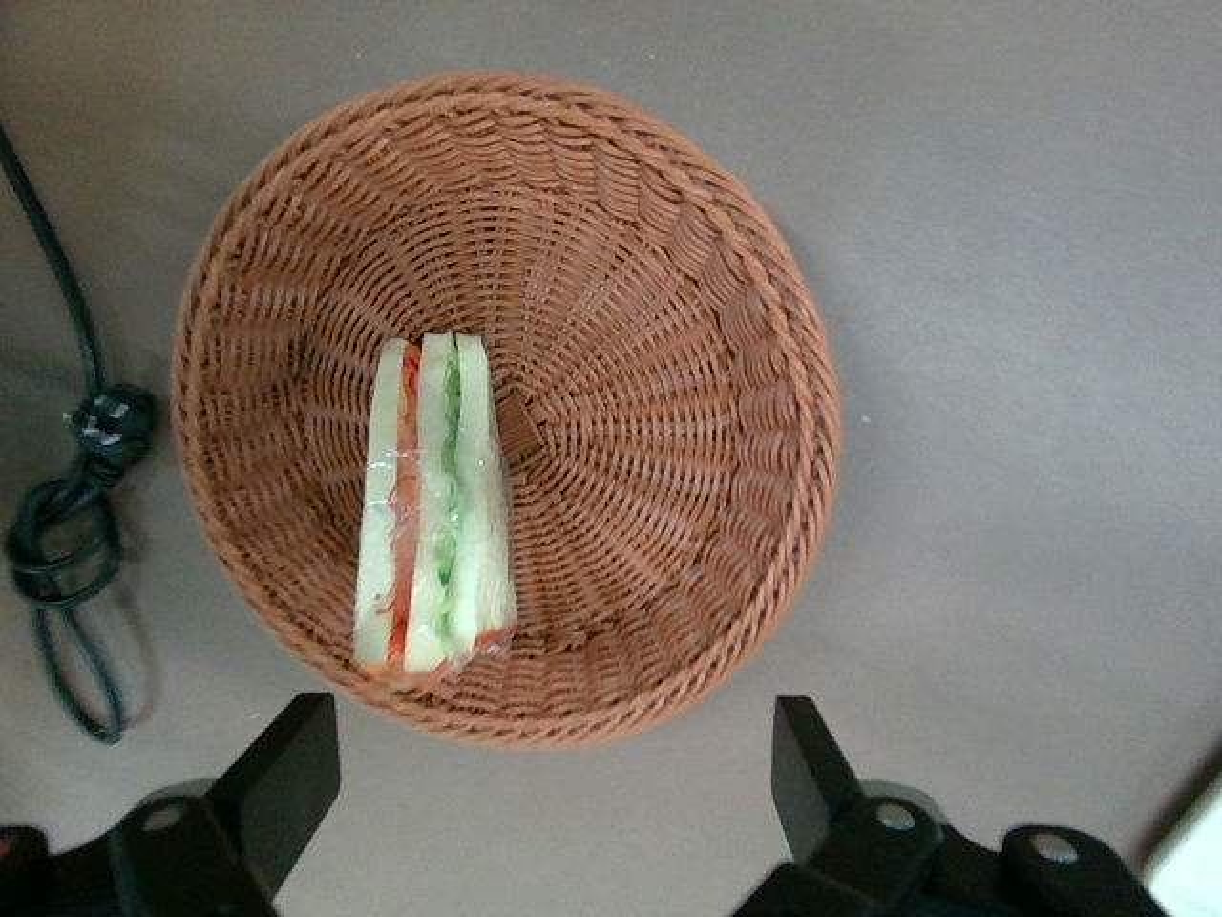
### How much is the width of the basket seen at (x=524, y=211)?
29 centimeters

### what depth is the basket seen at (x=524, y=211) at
33 centimeters

